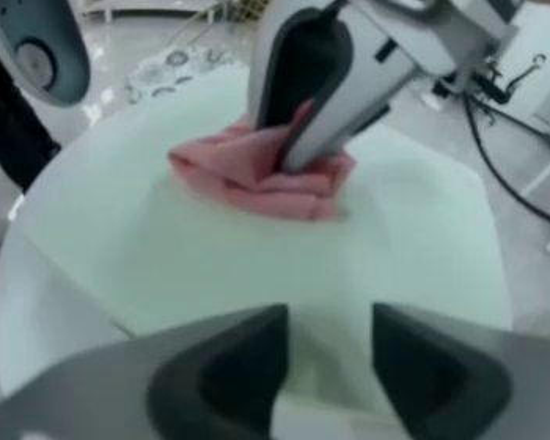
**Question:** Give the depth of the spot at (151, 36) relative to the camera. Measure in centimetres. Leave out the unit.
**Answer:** 181.4

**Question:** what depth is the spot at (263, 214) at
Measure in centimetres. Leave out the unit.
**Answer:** 14.6

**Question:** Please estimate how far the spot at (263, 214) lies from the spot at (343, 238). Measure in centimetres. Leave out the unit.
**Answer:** 5.1

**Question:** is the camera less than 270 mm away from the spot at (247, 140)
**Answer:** Yes.

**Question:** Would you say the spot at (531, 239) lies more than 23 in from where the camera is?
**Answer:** Yes.

